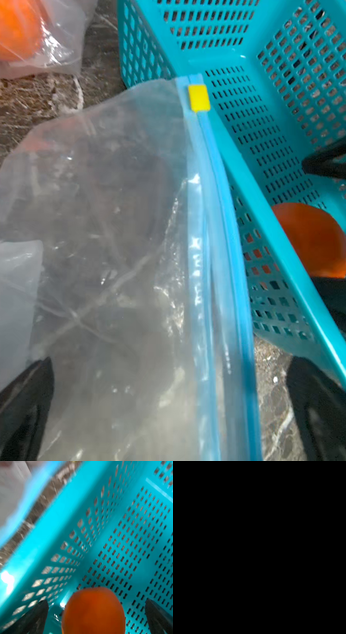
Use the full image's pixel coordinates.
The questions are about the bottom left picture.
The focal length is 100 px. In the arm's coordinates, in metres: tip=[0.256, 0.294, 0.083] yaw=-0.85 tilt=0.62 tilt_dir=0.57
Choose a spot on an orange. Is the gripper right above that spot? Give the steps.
Orange: pixel (93, 610)
Going straight down, the gripper lands at: (96, 605)
Error right in the picture ≈ -0.002 m
Error up in the picture ≈ -0.004 m
Picture right, in the arm's axes = (cos(yaw), sin(yaw)) = (cos(-0.85), sin(-0.85)) = (0.660, -0.751)
Picture up, in the arm's axes = (-sin(yaw), cos(yaw)) = (0.751, 0.660)
Move = error right · picture right + error up · picture up = -0.002 · (0.660, -0.751) + (-0.004) · (0.751, 0.660) = (-0.004, -0.001) m
Goal = tip + move = (0.256, 0.294) + (-0.004, -0.001) = (0.252, 0.293) m
Distance to move = √((-0.004)² + (-0.001)²) = 0.004 m
Lined up (within 0.02 m)? 0.004 < 0.02, so yes
